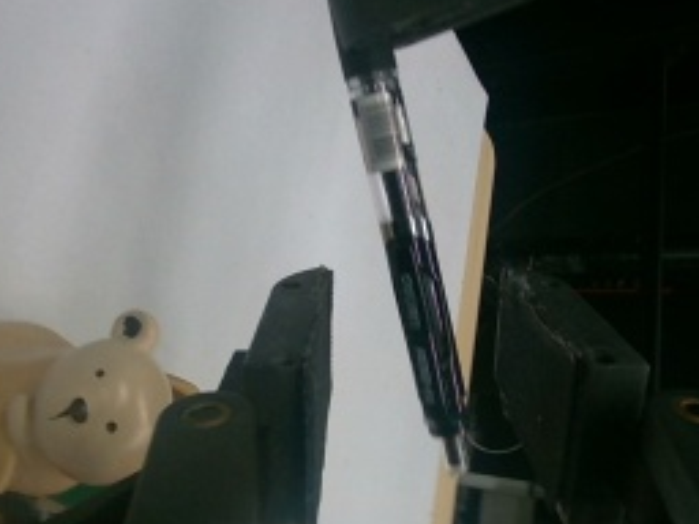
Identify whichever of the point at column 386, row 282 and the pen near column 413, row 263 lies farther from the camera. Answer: the point at column 386, row 282
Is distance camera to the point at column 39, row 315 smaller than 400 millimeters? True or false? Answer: true
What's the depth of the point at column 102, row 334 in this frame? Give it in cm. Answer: approximately 22.4 centimeters
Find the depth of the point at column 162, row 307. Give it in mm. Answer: approximately 248 millimeters
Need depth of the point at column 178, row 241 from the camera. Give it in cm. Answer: approximately 25.8 centimeters
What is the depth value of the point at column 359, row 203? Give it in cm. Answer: approximately 38.6 centimeters
